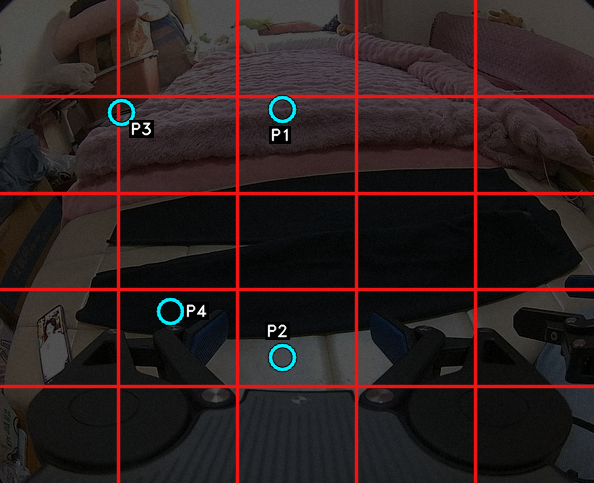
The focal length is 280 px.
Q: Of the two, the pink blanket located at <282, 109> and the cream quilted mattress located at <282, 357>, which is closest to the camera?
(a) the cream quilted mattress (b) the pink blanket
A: a
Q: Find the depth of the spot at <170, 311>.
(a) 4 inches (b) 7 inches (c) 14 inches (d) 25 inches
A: c
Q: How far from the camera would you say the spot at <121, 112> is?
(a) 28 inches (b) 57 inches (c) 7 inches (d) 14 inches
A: b
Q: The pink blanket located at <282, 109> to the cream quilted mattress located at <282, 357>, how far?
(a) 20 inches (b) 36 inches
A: a
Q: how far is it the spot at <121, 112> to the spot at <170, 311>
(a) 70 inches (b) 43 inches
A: a
